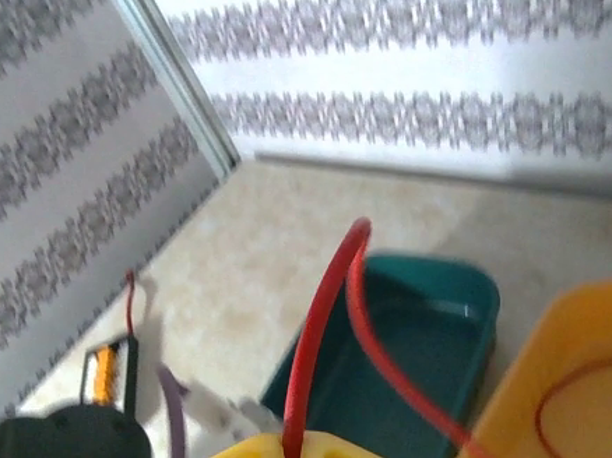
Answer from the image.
* **farther item, the spot at pixel <308, 282> vs the teal tub @ <439, 323>:** spot at pixel <308, 282>
* **measured depth of the spot at pixel <611, 222> (mm):** 552
* **distance camera to the spot at pixel <405, 197> (mm):** 695
* **the spot at pixel <348, 143> depth estimate (mm):** 774
* **d(the spot at pixel <308, 282>, the teal tub @ <439, 323>) (mm):** 173
* **depth reading for the spot at pixel <436, 71> (mm):** 613
* **the spot at pixel <528, 401> z-depth (mm):** 426
* **the spot at pixel <386, 420> camera distance (mm):** 482
